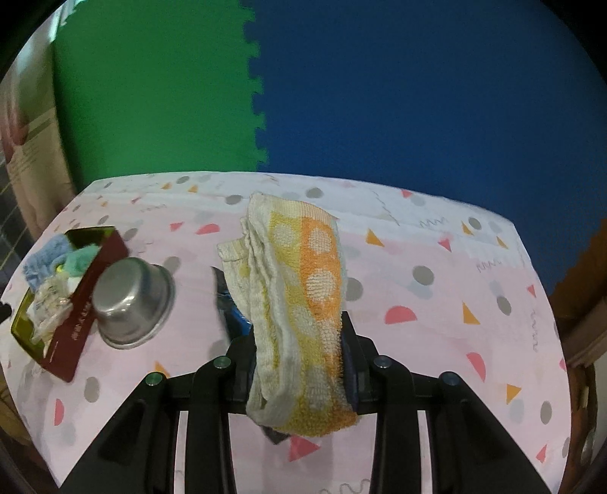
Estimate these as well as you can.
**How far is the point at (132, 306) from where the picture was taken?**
19.5 cm

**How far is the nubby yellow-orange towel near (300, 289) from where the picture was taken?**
10.6 cm

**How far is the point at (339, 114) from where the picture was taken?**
34.5 cm

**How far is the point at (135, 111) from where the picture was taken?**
37.8 cm

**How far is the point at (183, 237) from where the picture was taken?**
31.6 cm

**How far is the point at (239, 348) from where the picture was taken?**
8.6 cm

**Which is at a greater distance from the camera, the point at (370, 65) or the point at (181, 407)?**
the point at (370, 65)

